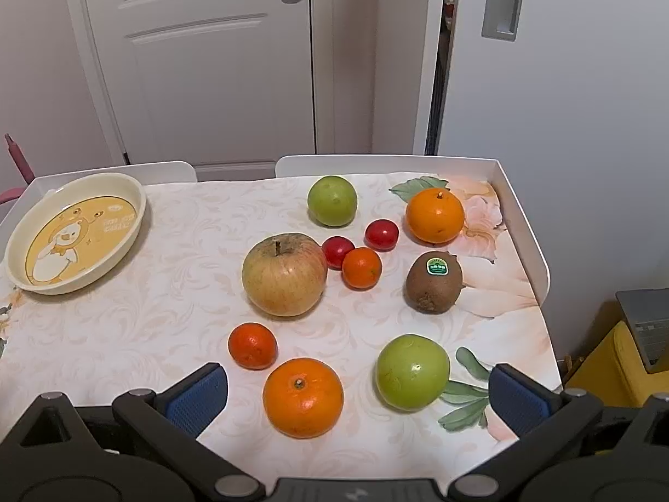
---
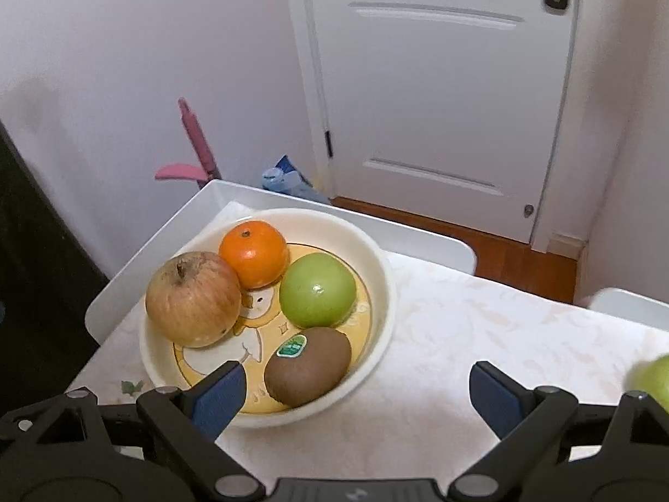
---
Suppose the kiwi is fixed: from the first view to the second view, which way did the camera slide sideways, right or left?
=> right
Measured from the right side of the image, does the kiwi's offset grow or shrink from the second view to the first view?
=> shrink
